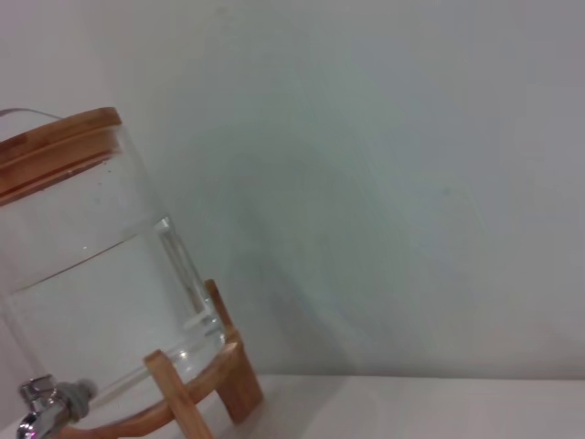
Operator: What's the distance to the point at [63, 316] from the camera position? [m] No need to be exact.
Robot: 0.41 m.
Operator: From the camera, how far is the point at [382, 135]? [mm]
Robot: 432 mm.
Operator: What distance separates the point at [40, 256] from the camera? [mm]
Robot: 402 mm.
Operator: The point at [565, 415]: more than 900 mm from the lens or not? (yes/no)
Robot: No.
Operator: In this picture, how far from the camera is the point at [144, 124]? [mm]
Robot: 584 mm.
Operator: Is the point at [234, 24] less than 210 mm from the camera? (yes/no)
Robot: No.
